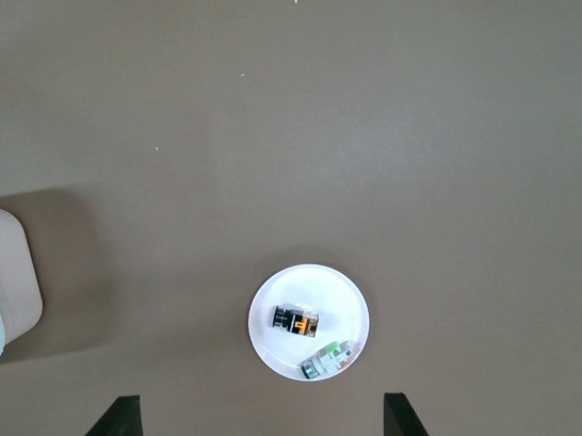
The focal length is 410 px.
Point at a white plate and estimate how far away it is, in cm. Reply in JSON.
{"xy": [319, 288], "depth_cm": 63.5}
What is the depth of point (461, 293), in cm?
64.0
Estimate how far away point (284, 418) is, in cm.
66.9
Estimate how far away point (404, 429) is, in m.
0.122
